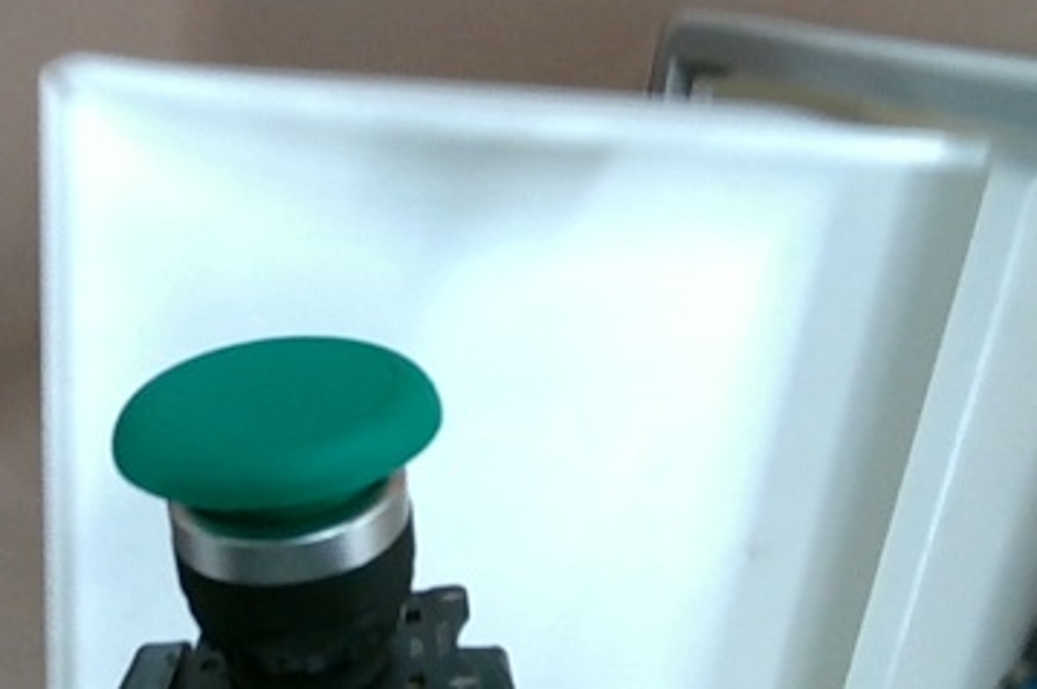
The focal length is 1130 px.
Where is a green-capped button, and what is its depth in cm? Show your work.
Position in the image: (276, 427)
Opposite edges: (114, 432), (435, 432)
Span in the image = 435 - 114 = 321 px
Real span ≈ 3.7 cm
Depth = focal length × real span / span in the image = 1130 × 3.7 / 321 = 13.0 cm
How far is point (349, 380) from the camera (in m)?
0.138
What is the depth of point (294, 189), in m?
0.242
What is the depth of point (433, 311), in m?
0.261
